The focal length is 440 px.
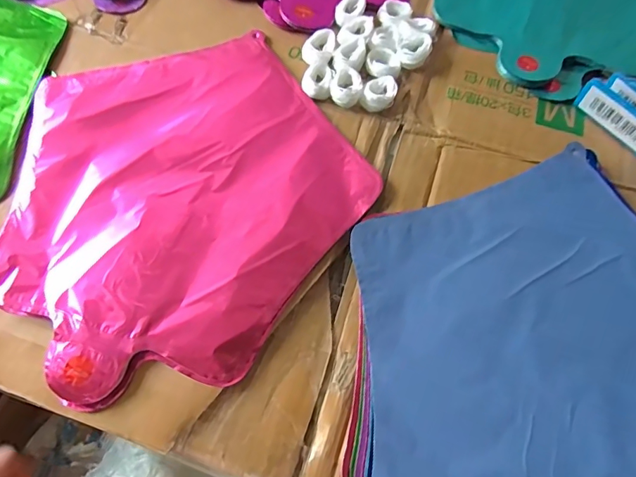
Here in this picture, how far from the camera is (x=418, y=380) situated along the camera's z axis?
0.250m

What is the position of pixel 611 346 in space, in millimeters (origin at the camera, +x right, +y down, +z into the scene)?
(168, 62, 263)

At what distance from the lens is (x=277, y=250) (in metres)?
0.269

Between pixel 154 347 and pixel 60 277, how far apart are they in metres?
0.071

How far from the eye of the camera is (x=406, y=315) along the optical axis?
0.864 ft

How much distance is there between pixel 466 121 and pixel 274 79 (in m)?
0.141

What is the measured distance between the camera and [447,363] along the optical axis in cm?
25.6

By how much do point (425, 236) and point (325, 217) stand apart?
6.4 centimetres

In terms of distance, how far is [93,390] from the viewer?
0.232 meters

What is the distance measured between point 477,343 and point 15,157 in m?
0.318

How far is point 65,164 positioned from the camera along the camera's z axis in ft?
0.938

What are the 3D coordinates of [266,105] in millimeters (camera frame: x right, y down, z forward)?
(-36, -94, 312)

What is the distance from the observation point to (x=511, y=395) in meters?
0.252

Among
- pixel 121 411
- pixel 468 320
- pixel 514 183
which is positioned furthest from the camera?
pixel 514 183

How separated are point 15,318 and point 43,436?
55.0 cm

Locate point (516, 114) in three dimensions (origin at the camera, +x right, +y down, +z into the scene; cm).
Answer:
(14.3, -9.0, 32.7)

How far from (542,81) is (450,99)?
0.072 metres

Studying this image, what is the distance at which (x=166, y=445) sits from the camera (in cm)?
23.0

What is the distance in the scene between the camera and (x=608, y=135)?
1.055ft

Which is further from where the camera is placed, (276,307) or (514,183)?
(514,183)

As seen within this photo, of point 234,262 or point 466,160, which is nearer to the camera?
point 234,262

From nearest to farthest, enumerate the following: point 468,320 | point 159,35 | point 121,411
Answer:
point 121,411, point 468,320, point 159,35
